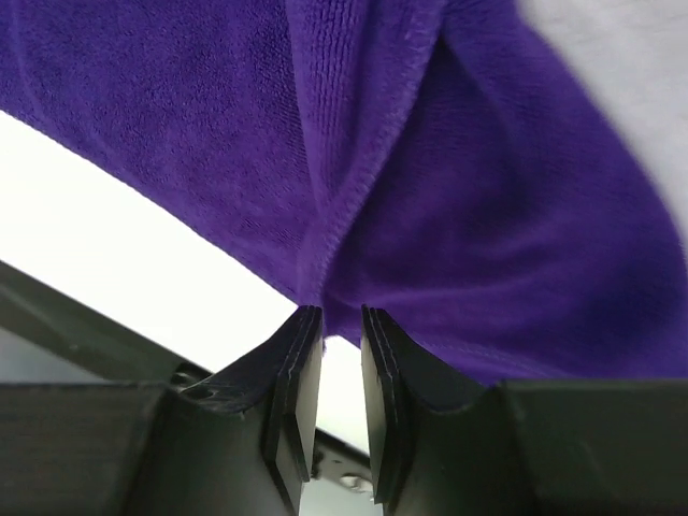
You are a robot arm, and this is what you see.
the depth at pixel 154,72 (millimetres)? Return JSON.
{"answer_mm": 144}

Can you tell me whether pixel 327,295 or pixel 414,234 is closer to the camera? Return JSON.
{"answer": "pixel 414,234"}

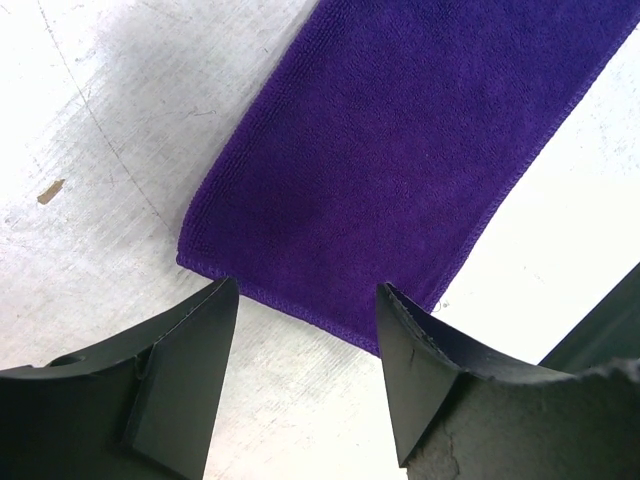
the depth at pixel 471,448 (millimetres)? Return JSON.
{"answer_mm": 61}

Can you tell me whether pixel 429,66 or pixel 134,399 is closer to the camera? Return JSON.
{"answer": "pixel 134,399"}

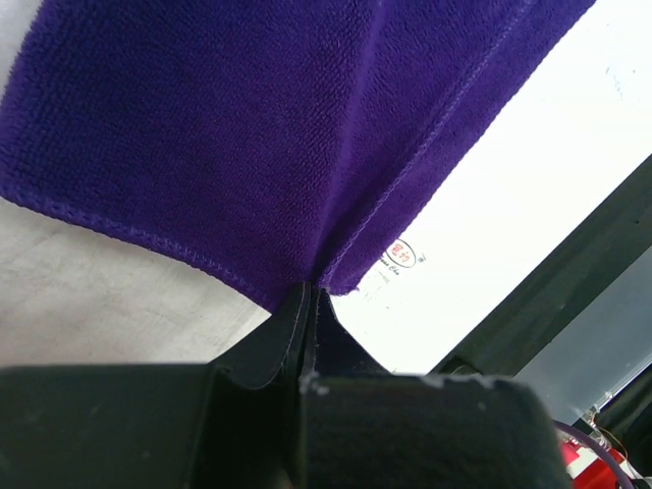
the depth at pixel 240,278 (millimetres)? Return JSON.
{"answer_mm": 152}

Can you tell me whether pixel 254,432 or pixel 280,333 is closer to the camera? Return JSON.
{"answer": "pixel 254,432"}

